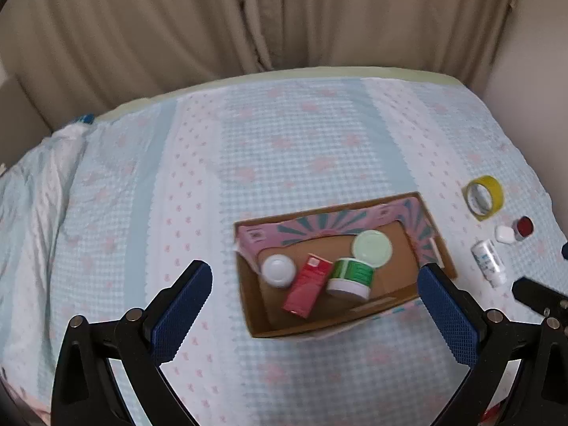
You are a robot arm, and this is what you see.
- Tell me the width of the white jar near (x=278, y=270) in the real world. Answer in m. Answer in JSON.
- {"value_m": 0.056}
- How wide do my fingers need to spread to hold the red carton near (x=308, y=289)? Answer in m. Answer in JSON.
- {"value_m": 0.047}
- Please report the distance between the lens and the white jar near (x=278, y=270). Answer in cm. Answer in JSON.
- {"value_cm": 36.7}
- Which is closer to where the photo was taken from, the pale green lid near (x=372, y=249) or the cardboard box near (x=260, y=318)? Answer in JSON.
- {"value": "cardboard box"}
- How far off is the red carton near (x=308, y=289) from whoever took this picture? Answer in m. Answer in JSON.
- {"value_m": 0.361}
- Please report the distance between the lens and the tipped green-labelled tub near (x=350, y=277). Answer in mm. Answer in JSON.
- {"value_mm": 352}
